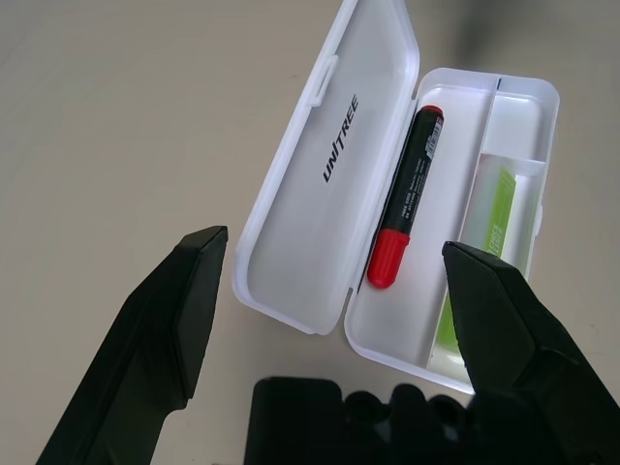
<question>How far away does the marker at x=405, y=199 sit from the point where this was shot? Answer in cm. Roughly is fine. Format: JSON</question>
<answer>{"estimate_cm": 23}</answer>
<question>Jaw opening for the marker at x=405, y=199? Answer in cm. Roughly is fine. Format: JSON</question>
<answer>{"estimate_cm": 2}</answer>
